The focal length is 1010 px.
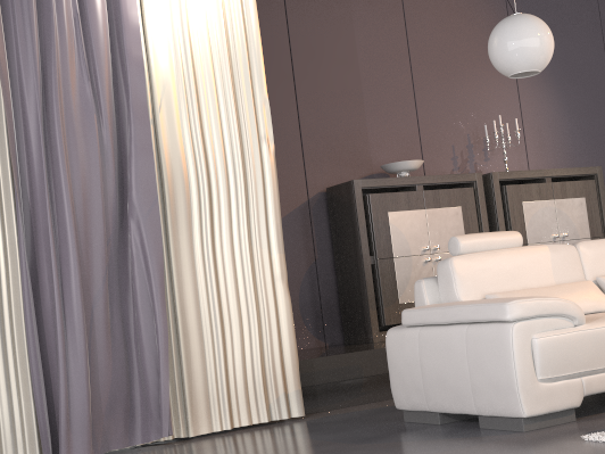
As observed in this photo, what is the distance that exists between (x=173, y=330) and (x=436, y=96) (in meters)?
3.31

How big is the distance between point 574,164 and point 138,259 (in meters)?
4.43

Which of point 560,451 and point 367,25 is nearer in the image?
point 560,451

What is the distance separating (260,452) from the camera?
435cm

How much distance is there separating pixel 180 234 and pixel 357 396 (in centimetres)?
144

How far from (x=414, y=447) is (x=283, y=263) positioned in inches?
67.0

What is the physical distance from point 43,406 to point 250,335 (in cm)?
117

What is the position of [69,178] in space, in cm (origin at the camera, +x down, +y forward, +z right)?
(-23, 476, -110)

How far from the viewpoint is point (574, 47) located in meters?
8.28

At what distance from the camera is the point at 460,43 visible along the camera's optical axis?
770 cm

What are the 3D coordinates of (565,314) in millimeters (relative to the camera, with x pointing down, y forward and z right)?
(361, 4162, 1084)

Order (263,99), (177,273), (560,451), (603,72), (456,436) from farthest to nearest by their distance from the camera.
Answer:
(603,72), (263,99), (177,273), (456,436), (560,451)

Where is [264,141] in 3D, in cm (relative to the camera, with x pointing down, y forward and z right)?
(-46, 548, -21)

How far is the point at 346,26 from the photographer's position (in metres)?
7.22

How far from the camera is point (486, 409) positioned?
420cm

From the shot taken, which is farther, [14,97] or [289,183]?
[289,183]

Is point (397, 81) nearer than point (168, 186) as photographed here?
No

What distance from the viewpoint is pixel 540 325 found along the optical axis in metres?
4.11

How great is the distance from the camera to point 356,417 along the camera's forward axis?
17.1 feet

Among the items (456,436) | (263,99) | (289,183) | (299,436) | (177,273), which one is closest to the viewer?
(456,436)

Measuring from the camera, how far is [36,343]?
15.1ft

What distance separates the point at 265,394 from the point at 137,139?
4.89 ft

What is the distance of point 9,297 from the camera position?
15.5 feet
